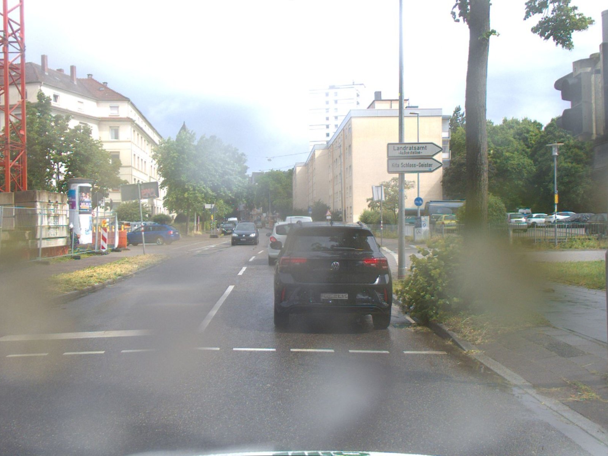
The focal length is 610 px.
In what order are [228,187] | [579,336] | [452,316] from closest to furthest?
[579,336], [452,316], [228,187]

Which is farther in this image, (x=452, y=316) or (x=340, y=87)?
(x=340, y=87)

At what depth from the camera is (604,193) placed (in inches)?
3035

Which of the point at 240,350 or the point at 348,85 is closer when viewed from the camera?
the point at 240,350

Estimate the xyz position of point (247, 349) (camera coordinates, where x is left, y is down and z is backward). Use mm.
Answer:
(693, 1428, -7558)

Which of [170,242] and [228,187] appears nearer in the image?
[170,242]

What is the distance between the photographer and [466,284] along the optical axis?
9.44 metres

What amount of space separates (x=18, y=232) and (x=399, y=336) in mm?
22389

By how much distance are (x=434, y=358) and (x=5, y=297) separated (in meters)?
8.22

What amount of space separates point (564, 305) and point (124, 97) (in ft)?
242

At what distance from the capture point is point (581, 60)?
597cm

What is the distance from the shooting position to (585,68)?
5753 millimetres

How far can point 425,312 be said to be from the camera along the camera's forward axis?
9.72 metres

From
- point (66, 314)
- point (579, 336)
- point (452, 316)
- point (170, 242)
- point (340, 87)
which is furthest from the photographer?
point (170, 242)

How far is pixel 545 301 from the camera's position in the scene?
10899 millimetres

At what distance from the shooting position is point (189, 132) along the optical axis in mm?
64496

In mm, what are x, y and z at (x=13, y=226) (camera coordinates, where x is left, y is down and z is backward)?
(12506, -78, -26145)

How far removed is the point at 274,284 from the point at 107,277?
973cm

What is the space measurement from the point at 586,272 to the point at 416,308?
642 cm

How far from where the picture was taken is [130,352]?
749cm

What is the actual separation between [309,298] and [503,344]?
2642mm

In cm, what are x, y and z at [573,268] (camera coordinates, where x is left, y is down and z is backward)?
(-688, 99, -1585)

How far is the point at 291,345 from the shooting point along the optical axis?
8.62 m
